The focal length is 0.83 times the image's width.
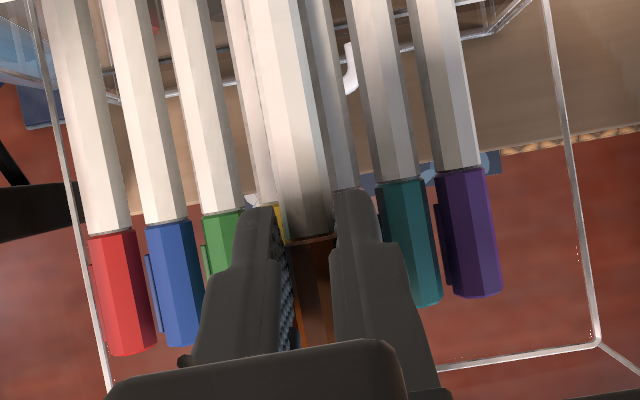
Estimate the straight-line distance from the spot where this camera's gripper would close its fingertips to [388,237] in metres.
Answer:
0.036

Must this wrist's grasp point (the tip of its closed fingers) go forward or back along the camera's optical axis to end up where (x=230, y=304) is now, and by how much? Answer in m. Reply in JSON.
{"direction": "back", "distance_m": 0.044}

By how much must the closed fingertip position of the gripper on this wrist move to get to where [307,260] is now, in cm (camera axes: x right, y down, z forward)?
(-0.1, 0.6, -0.8)

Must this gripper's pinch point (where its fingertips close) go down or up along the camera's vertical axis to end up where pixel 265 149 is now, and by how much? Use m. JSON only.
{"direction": "up", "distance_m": 0.029}

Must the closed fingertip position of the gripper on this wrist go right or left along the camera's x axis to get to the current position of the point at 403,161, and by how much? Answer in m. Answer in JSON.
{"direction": "right", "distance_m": 0.030}

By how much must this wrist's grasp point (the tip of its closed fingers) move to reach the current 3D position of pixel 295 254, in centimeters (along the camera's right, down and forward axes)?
(-0.5, 0.4, -0.6)

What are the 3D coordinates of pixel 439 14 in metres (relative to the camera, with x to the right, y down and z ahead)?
(0.039, -0.061, 0.174)

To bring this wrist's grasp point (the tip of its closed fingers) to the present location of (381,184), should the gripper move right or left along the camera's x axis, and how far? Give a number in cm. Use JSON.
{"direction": "right", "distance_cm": 2.4}

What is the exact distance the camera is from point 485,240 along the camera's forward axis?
0.178m

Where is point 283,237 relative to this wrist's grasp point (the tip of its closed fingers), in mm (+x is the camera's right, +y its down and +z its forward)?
(-10, 1, 23)

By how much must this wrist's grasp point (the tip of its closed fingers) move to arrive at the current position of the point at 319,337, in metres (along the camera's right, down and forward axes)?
(0.002, 0.027, -0.009)

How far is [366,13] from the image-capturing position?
6.93 inches

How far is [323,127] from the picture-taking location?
0.587 feet

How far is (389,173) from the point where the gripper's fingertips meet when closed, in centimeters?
3.9

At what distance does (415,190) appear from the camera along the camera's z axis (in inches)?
7.04

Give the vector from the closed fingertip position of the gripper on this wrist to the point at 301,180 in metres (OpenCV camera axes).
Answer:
(-0.003, -0.017, -0.007)

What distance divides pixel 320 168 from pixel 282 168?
0.011 metres

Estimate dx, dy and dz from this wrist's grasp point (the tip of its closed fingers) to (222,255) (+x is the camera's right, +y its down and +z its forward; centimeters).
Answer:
(-3.1, 0.8, 2.5)

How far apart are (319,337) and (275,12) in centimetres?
9.4
